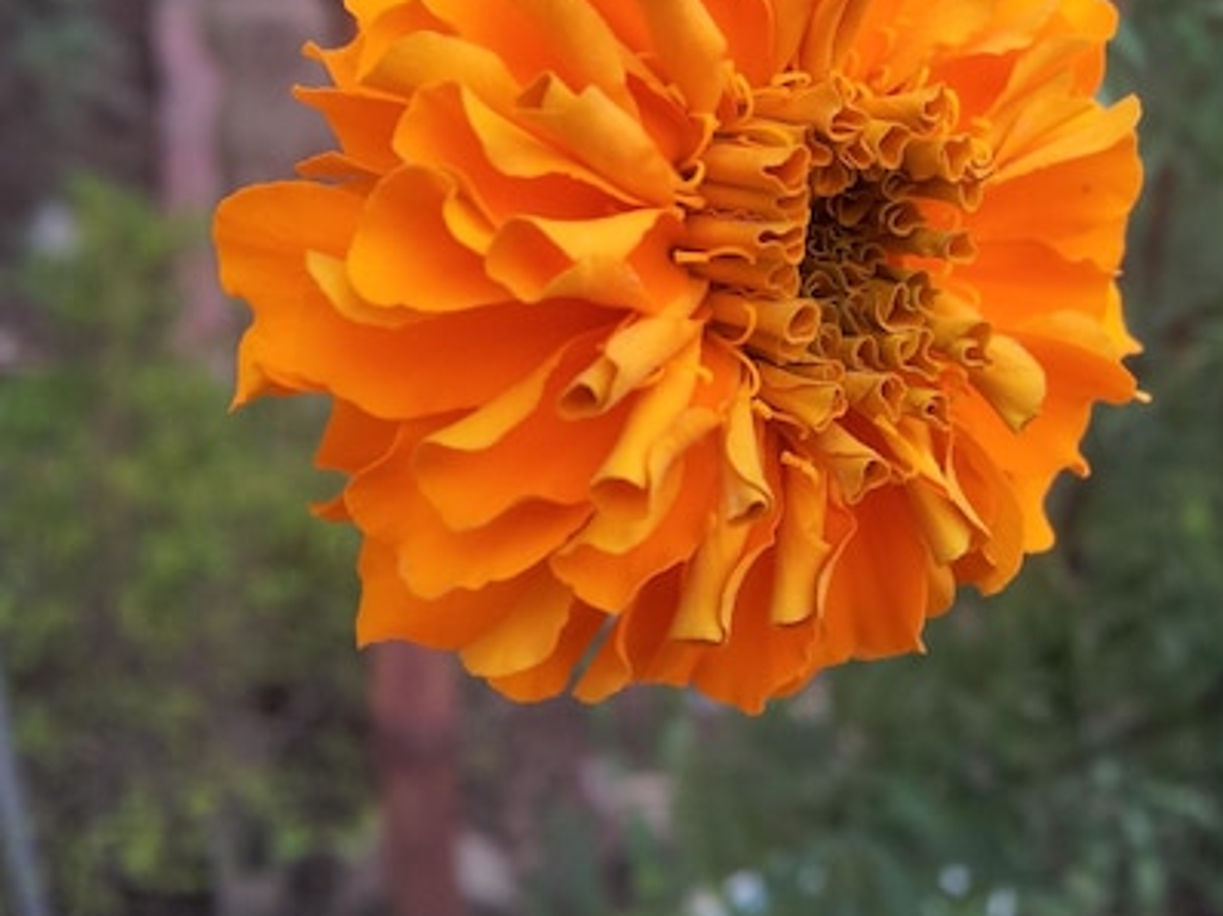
[request] Is the breadth of the flower center @ x=840, y=244 smaller than 4.8 cm? Write 1 for yes and 0 for no.
[reply] 1
[request] Depth reading at the flower center @ x=840, y=244?
[reply] roughly 20.1 cm
